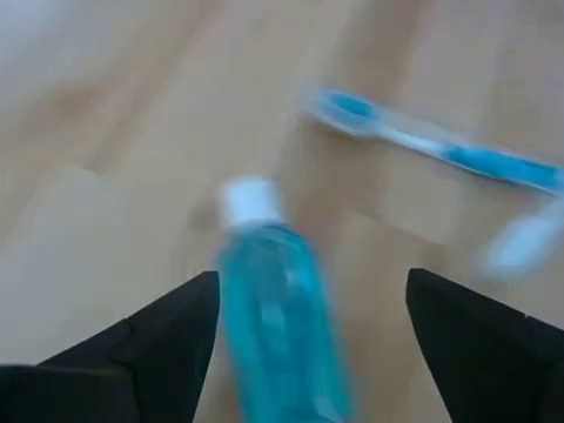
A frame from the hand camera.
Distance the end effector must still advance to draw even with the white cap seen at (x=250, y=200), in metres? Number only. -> 0.045
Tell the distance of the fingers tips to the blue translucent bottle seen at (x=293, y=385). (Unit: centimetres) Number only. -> 4.2
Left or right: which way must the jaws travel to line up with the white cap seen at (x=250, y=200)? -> left
